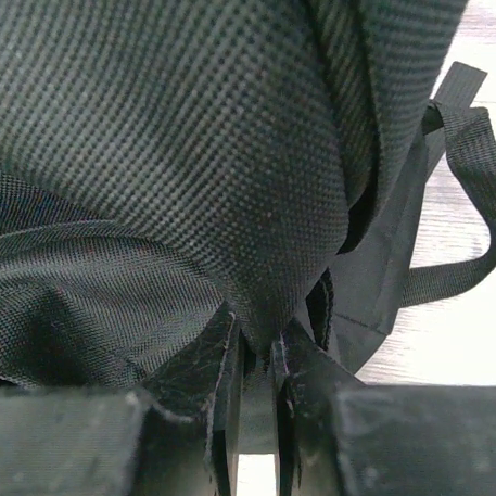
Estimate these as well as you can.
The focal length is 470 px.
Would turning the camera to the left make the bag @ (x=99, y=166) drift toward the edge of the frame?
no

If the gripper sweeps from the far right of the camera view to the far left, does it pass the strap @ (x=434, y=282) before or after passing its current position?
before

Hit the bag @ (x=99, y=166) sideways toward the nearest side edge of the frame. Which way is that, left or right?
left

